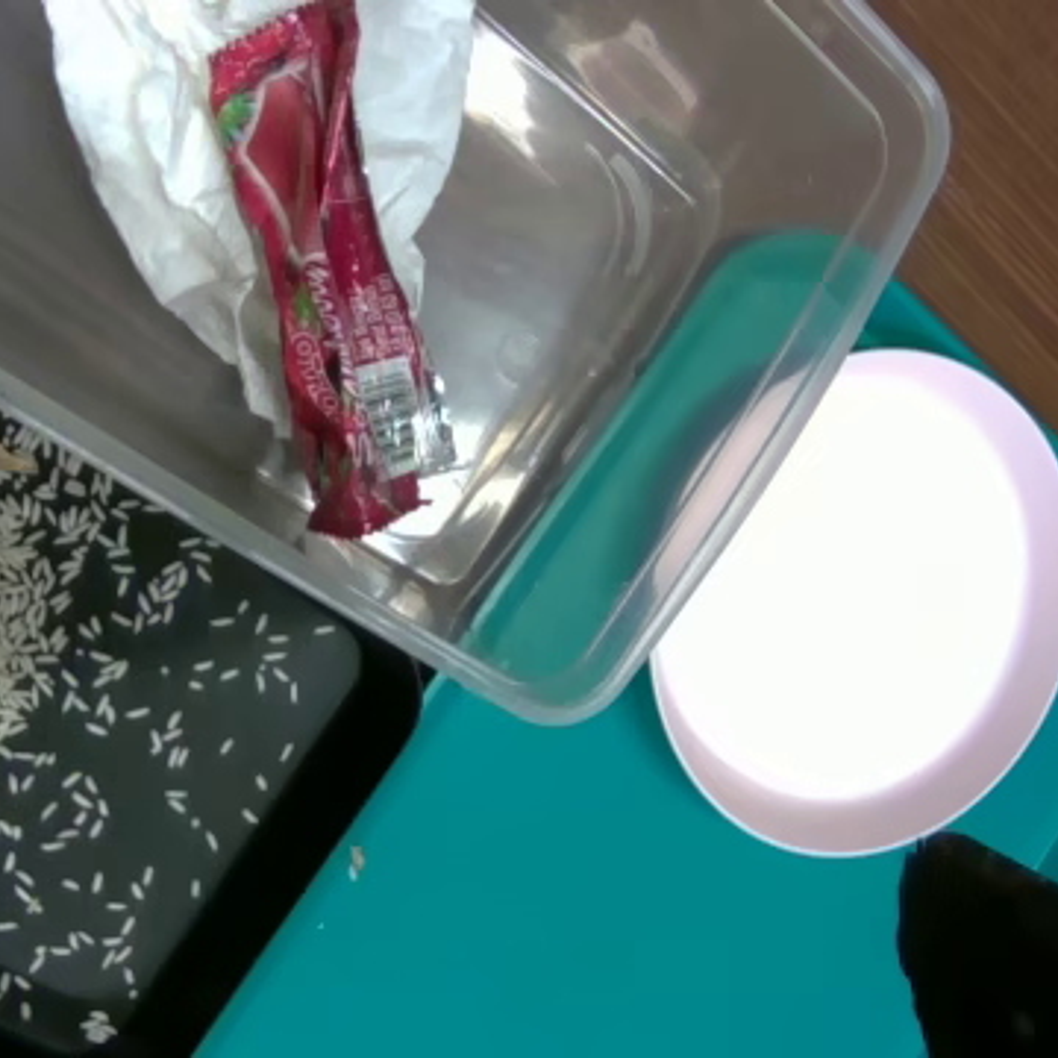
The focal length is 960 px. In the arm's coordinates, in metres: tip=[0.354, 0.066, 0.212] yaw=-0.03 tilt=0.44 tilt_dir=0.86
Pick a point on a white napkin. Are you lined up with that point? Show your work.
White napkin: at (136, 45)
Spot straight below the gripper: (250, 560)
Error right in the image ≈ -0.030 m
Error up in the image ≈ 0.137 m
Image right, in the arm's axes = (cos(yaw), sin(yaw)) = (cos(-0.03), sin(-0.03)) = (1.000, -0.030)
Image up, in the arm's axes = (-sin(yaw), cos(yaw)) = (0.030, 1.000)
Move = error right × image right + error up × image up = -0.030 × (1.000, -0.030) + 0.137 × (0.030, 1.000) = (-0.026, 0.138) m
Goal = tip + move = (0.354, 0.066) + (-0.026, 0.138) = (0.328, 0.204) m
Distance to move = √((-0.026)² + 0.138²) = 0.140 m
Lined up (within 0.02 m)? 0.140 ≥ 0.02, so no
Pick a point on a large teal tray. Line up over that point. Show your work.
Large teal tray: at (568, 921)
Spot straight below the gripper: (250, 560)
Error right in the image ≈ 0.113 m
Error up in the image ≈ -0.137 m
Image right, in the arm's axes = (cos(yaw), sin(yaw)) = (cos(-0.03), sin(-0.03)) = (1.000, -0.030)
Image up, in the arm's axes = (-sin(yaw), cos(yaw)) = (0.030, 1.000)
Move = error right × image right + error up × image up = 0.113 × (1.000, -0.030) + (-0.137) × (0.030, 1.000) = (0.109, -0.140) m
Goal = tip + move = (0.354, 0.066) + (0.109, -0.140) = (0.463, -0.074) m
Distance to move = √(0.109² + (-0.140)²) = 0.177 m
Lined up before the move (within 0.02 m)? 0.177 ≥ 0.02, so no
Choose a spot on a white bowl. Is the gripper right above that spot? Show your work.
White bowl: at (862, 650)
Spot straight below the gripper: (250, 560)
Error right in the image ≈ 0.231 m
Error up in the image ≈ -0.041 m
Image right, in the arm's axes = (cos(yaw), sin(yaw)) = (cos(-0.03), sin(-0.03)) = (1.000, -0.030)
Image up, in the arm's axes = (-sin(yaw), cos(yaw)) = (0.030, 1.000)
Move = error right × image right + error up × image up = 0.231 × (1.000, -0.030) + (-0.041) × (0.030, 1.000) = (0.230, -0.048) m
Goal = tip + move = (0.354, 0.066) + (0.230, -0.048) = (0.584, 0.018) m
Distance to move = √(0.230² + (-0.048)²) = 0.235 m
Lined up (within 0.02 m)? 0.235 ≥ 0.02, so no
